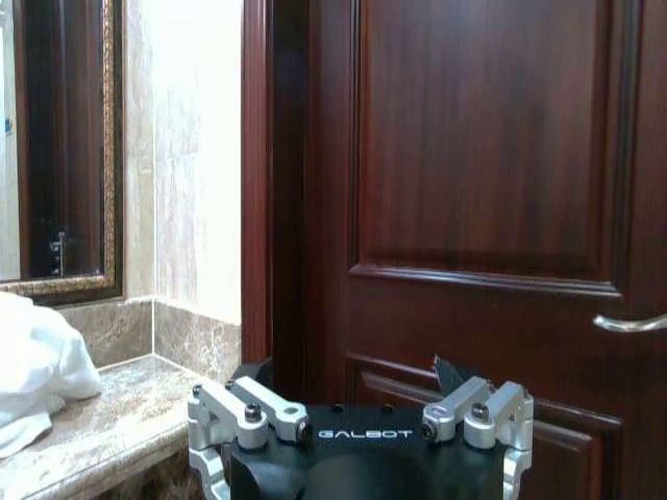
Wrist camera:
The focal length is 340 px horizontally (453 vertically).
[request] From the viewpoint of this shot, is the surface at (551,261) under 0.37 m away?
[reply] no
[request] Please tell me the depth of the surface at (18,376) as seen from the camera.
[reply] 53.7 cm
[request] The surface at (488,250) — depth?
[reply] 55.2 cm
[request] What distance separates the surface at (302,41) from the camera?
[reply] 73.3 cm
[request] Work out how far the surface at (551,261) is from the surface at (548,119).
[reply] 15.9 cm
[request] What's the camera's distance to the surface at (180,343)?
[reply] 84.9 cm
